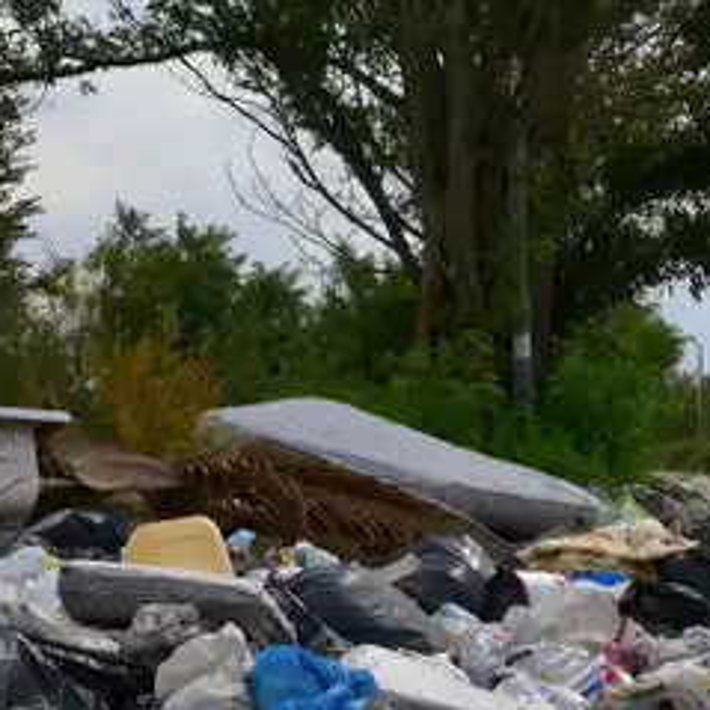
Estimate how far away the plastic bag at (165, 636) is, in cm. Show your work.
Endpoints: (123, 654), (193, 605)
Physical size ≈ 30.5 cm
Apparent size = sqrt((193 - 123)^2 + (654 - 605)^2) = 85 px
Focal length ≈ 1990 px
Depth = focal length * physical size / apparent size = 1990 * 30.5 / 85 = 714.1 cm
